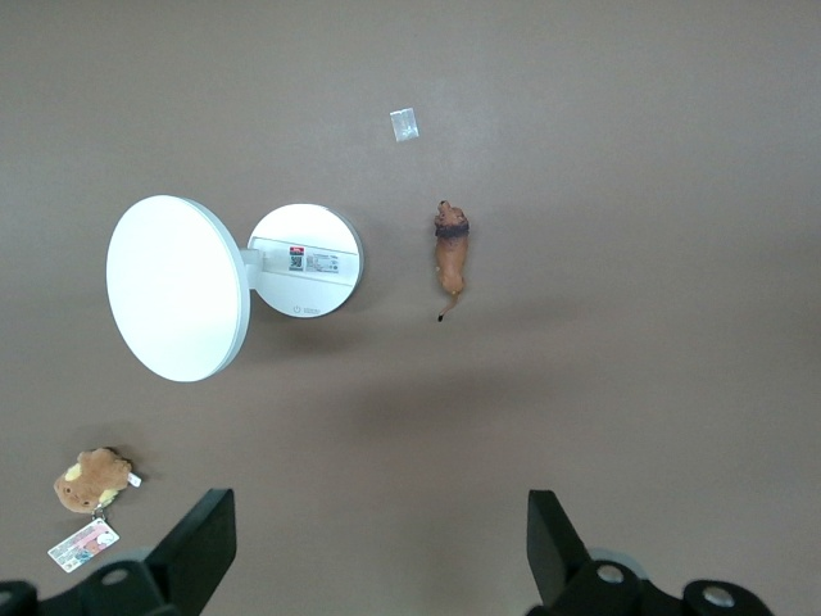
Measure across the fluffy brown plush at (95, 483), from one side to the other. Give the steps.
Actual size ≈ 5.7 cm
Opposite edges: (76, 464), (112, 499)
Apparent size = √((112 − 76)² + (499 − 464)²) = 50 px
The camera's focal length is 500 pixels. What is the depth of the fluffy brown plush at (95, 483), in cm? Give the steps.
Distance from the camera = focal length × actual size ÷ apparent size = 500 × 5.7 ÷ 50 = 57.0 cm
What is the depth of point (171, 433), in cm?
58.6
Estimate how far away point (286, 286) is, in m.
0.52
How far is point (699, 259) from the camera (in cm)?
53.7
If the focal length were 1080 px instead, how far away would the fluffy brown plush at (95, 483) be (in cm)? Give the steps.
Distance from the camera = focal length × actual size ÷ apparent size = 1080 × 5.7 ÷ 50 = 123.1 cm
